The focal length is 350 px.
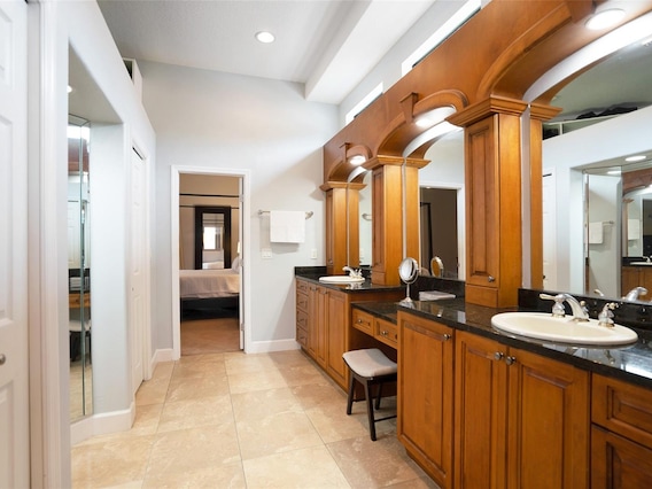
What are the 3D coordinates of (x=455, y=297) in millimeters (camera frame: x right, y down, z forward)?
(875, 361, 2324)

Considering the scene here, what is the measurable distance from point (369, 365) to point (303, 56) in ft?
10.7

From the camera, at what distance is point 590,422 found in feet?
3.19

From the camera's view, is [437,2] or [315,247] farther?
[315,247]

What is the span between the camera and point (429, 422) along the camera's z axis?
1.71 metres

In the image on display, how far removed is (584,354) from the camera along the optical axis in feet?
3.34

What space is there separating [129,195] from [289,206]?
6.64 feet

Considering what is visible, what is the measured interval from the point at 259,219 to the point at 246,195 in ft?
1.06

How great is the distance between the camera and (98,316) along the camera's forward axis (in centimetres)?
243

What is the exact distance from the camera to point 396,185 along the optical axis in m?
3.02

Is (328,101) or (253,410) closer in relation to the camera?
(253,410)

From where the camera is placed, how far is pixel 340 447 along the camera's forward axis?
213 cm

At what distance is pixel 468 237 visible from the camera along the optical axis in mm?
2034

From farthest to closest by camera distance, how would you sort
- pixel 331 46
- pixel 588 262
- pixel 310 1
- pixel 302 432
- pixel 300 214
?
pixel 300 214 > pixel 331 46 > pixel 310 1 > pixel 302 432 > pixel 588 262

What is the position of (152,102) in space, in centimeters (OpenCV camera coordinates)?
(-190, -156, 395)

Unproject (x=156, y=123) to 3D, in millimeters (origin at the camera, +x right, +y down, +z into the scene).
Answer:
(-1854, -1332, 3947)

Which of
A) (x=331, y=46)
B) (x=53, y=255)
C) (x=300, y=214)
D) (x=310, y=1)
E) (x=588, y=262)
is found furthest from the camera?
(x=300, y=214)

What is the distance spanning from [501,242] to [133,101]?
283 centimetres

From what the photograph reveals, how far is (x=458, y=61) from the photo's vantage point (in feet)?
6.75

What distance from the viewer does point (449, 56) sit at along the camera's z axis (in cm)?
213

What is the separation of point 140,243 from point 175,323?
116 centimetres

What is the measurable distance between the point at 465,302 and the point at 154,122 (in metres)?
3.71

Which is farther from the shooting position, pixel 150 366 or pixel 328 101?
pixel 328 101
